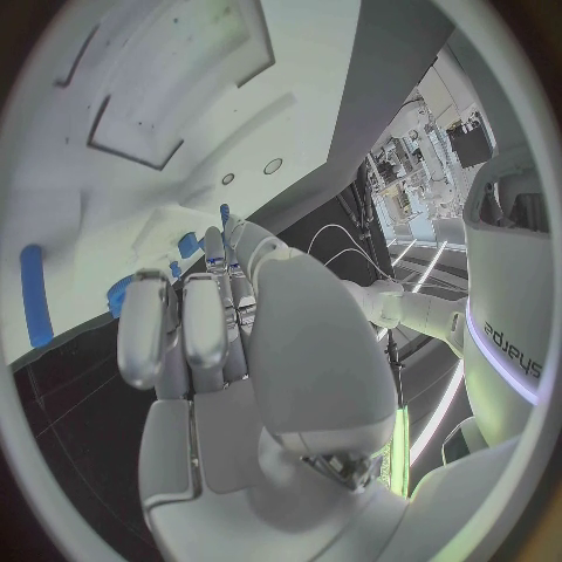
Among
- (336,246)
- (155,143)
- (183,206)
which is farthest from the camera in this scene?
(336,246)

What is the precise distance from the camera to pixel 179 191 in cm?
10.2

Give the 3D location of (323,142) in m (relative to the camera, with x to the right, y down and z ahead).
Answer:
(0.060, -0.136, 0.160)

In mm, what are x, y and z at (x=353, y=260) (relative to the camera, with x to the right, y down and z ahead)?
(350, -70, 654)

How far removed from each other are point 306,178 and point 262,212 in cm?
9.5

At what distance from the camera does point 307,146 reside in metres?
0.15

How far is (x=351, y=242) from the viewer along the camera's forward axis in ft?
2.10

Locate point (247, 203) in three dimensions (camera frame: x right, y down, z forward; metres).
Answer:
(-0.037, -0.083, 0.201)

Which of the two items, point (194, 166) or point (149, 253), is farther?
point (149, 253)

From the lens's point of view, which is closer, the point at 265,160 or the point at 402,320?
the point at 265,160

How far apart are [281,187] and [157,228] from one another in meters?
0.18

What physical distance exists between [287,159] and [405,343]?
429.4 centimetres

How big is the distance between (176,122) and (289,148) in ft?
0.40

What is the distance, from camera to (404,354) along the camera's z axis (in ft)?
8.88

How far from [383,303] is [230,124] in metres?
0.47

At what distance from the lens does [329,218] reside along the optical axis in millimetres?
630

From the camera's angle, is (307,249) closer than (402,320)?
No

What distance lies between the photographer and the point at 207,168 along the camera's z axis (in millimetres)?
100

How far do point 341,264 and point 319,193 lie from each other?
323mm

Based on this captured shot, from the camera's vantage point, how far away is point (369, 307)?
0.36 metres

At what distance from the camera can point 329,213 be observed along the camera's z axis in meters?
0.63

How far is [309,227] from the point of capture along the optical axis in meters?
0.64

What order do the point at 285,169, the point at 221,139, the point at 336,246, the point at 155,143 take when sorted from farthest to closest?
the point at 336,246 → the point at 285,169 → the point at 221,139 → the point at 155,143
